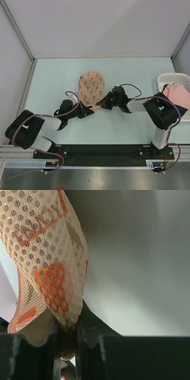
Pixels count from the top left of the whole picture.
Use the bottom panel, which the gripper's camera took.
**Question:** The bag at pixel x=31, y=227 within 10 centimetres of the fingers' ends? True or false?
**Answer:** True

